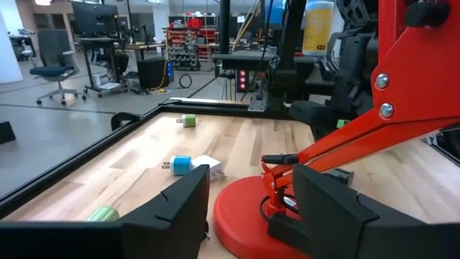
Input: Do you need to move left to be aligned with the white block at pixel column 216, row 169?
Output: yes
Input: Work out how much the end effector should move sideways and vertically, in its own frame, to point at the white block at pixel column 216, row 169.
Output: left: 3.8 cm, down: 14.3 cm
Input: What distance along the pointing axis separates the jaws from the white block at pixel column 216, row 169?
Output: about 26.1 cm
